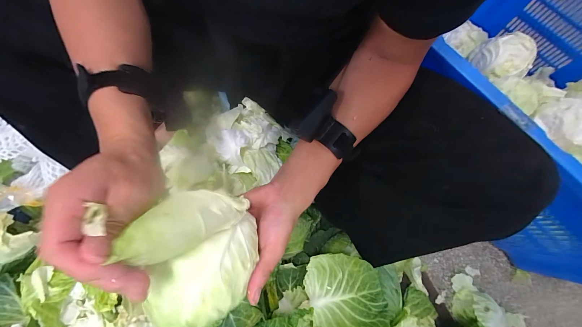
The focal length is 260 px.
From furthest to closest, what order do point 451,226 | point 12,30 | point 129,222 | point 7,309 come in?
point 7,309 → point 12,30 → point 451,226 → point 129,222

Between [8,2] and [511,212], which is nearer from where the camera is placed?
[511,212]

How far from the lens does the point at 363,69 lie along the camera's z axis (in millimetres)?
341

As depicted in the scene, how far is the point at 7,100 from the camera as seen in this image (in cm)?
43.1

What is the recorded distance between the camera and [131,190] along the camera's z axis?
0.21 metres

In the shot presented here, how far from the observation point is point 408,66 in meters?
0.33

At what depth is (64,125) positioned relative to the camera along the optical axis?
48.5 centimetres

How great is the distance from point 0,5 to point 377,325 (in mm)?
803

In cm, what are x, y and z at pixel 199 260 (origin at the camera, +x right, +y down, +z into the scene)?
(-8.6, 9.1, 24.6)

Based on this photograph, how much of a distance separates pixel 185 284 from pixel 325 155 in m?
0.21

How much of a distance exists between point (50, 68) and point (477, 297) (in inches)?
39.44

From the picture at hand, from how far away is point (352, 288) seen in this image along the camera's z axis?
527 millimetres

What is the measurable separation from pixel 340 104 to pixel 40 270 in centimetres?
58.8

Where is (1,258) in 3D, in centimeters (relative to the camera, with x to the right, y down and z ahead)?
(-56.5, 18.7, 51.2)

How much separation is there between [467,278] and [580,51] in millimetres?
628

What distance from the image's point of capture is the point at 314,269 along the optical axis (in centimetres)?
53.7

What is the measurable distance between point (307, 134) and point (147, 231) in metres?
0.20

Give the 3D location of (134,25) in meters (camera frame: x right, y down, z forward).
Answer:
(-0.181, -0.159, 0.303)

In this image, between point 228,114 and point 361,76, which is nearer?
point 361,76

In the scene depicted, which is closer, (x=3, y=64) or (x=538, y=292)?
(x=3, y=64)

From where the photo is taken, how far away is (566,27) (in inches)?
25.88

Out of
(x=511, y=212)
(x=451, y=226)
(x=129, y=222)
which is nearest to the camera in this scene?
(x=129, y=222)

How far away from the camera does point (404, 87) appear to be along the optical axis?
1.116 ft
